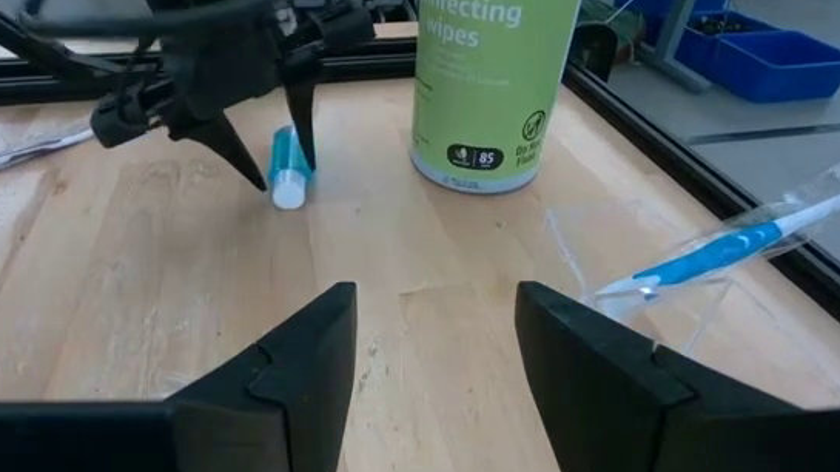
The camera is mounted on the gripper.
Can you tell whether the tube is broader than 1 cm?
[A] No
[B] Yes
-> [B] Yes
Give me the range from the camera to the tube.
[A] 36.8 cm
[B] 20.2 cm
-> [A] 36.8 cm
